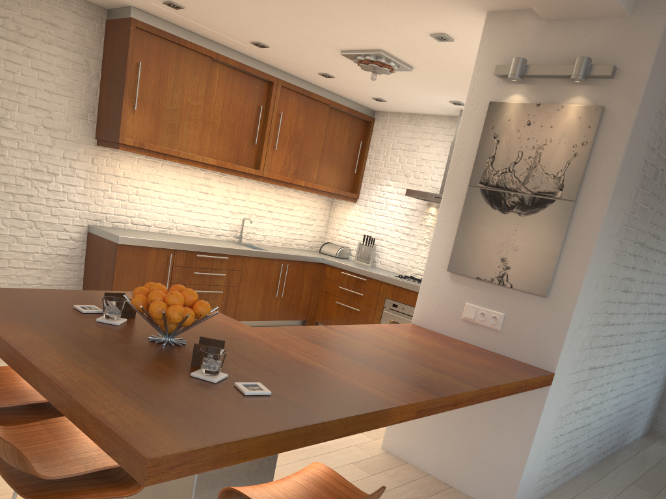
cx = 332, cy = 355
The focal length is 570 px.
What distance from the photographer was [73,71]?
4.98m

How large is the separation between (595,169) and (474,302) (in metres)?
0.96

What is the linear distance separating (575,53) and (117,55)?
3.85 meters

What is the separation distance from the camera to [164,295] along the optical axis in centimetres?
214

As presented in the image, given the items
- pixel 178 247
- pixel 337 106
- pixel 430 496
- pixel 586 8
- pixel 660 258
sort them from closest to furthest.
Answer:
pixel 586 8
pixel 430 496
pixel 660 258
pixel 178 247
pixel 337 106

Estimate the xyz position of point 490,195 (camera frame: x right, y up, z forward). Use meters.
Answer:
(0.92, 0.94, 3.33)

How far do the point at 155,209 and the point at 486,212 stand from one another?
3861 millimetres

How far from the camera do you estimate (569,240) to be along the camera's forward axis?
121 inches

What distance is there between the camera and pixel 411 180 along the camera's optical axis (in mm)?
6927

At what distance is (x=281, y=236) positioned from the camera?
7.33m

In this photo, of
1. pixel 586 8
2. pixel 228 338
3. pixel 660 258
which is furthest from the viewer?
pixel 660 258

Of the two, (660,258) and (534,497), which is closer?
(534,497)

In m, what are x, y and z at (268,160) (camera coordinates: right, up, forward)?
(-0.71, 2.14, 6.23)

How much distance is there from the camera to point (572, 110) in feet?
9.83

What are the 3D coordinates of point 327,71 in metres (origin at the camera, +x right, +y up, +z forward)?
(-0.06, 2.82, 5.64)

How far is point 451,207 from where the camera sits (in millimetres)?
3533

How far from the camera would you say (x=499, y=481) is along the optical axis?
342 centimetres

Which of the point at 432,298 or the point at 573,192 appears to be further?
the point at 432,298

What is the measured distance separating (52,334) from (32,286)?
378 cm

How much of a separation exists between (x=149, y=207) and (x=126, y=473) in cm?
465

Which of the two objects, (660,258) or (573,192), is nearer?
(573,192)

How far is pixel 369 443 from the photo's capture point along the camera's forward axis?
4045mm

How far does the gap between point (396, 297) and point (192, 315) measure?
4.51m
